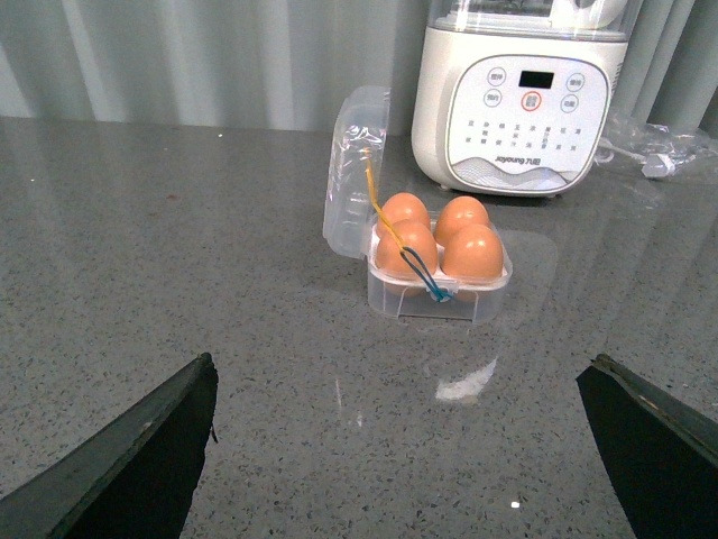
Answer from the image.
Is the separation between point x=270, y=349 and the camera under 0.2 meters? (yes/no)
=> No
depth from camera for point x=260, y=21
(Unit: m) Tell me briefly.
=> Along the camera's viewing axis, point x=260, y=21 is 0.660 meters out.
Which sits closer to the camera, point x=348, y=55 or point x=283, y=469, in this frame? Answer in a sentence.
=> Of point x=348, y=55 and point x=283, y=469, nearest the camera position is point x=283, y=469.
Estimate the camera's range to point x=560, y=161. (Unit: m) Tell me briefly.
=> The depth at point x=560, y=161 is 0.450 meters.
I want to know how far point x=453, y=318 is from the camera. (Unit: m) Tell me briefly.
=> Point x=453, y=318 lies at roughly 0.289 meters from the camera.
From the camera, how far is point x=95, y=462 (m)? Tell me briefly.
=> The distance from the camera to point x=95, y=462 is 0.067 meters.
